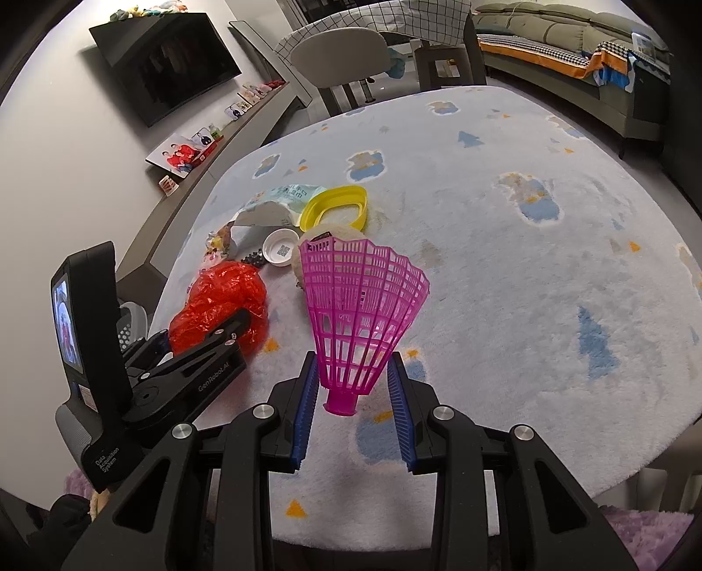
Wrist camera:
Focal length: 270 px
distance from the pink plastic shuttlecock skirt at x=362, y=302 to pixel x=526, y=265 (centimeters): 15.4
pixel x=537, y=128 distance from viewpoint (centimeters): 26.9
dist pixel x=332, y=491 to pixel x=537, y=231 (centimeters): 25.5
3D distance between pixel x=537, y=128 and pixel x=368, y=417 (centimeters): 43.8
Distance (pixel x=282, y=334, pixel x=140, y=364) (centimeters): 12.4
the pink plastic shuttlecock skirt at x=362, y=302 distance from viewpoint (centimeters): 10.3
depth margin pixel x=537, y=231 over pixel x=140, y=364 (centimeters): 3.5
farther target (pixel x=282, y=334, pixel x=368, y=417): pixel x=282, y=334
